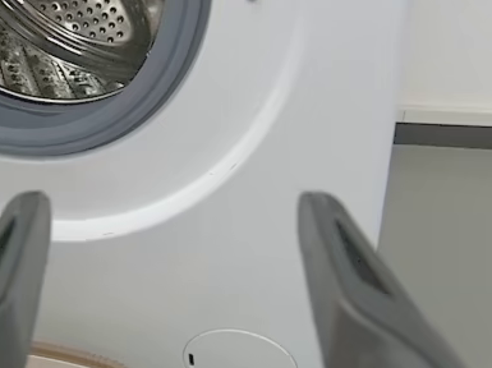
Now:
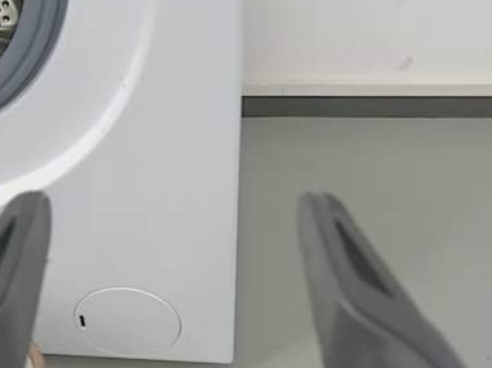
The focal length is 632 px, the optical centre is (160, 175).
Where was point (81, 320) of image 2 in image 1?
[190, 358]
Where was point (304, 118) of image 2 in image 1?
[425, 146]
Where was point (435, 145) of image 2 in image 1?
out of view
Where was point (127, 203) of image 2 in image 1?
[251, 242]
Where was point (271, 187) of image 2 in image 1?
[389, 221]
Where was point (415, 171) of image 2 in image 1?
out of view
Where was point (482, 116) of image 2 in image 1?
out of view
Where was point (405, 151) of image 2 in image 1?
out of view
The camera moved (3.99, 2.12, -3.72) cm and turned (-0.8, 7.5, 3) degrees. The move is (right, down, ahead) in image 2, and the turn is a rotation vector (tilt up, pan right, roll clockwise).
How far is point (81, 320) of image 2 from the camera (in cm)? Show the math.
Same point in image 1: (190, 358)
Lens distortion: small
With the camera's turn undone = (190, 358) rotated by (0.8, -7.5, -3) degrees = (117, 349)
Disparity in x = 117 - 81 = 36 px
Pixels from centre = 117 - 160 = -43 px
Depth = (focal length × move right - pixels from centre × move ahead) / disparity = (632 × 3.99 - (-43) × (-3.72)) / 36 = (2521.68 - 159.96) / 36 = 2361.72 / 36 = 65.6 cm
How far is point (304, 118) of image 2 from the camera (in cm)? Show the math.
Same point in image 1: (425, 146)
Lens distortion: small
With the camera's turn undone = (425, 146) rotated by (0.8, -7.5, -3) degrees = (331, 127)
Disparity in x = 331 - 304 = 27 px
Pixels from centre = 331 - 160 = 171 px
Depth = (focal length × move right - pixels from centre × move ahead) / disparity = (632 × 3.99 - 171 × (-3.72)) / 27 = (2521.68 - (-636.12)) / 27 = 3157.8 / 27 = 117.0 cm
